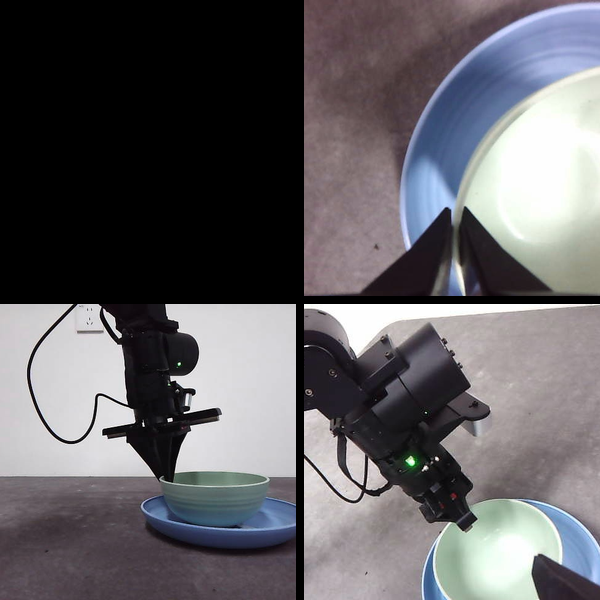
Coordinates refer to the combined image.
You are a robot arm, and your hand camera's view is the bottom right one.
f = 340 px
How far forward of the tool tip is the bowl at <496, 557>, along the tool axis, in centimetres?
24 cm
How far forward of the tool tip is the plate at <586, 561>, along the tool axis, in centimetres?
20 cm
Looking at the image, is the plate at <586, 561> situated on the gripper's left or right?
Right
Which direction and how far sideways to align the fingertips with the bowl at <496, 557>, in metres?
Right by 0.11 m
